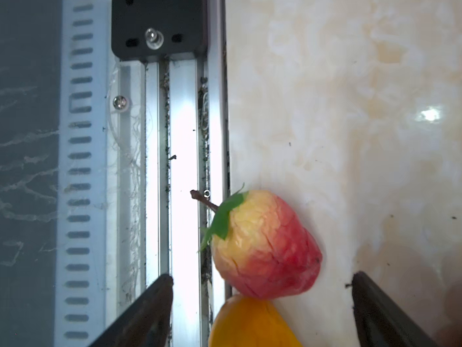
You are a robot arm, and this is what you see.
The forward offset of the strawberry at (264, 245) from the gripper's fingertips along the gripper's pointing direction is 1.9 cm.
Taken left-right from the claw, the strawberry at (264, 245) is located 0.3 cm to the right.
